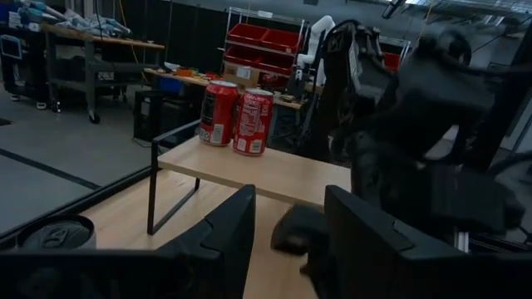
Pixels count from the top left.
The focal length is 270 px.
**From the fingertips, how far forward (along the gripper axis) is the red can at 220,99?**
41.4cm

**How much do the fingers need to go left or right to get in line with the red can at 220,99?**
10.0cm to the left

